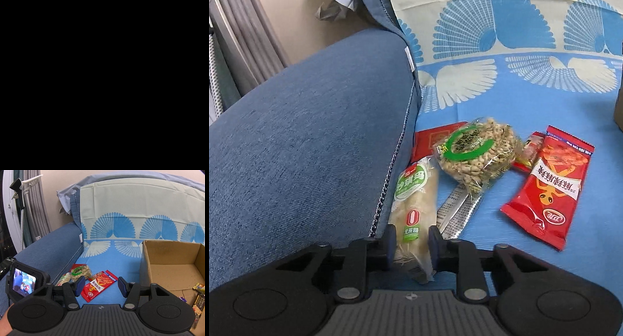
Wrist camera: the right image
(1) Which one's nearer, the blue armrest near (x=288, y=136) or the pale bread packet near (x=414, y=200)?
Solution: The blue armrest is closer to the camera.
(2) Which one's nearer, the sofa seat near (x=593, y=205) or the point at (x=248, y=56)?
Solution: The sofa seat near (x=593, y=205) is closer to the camera.
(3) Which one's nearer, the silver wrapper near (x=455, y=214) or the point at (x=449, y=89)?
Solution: The silver wrapper near (x=455, y=214) is closer to the camera.
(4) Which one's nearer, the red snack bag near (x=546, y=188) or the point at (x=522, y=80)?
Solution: The red snack bag near (x=546, y=188) is closer to the camera.
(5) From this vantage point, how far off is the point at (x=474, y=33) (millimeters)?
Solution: The depth is 376 mm.
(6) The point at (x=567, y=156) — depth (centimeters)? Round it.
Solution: Roughly 18 cm.
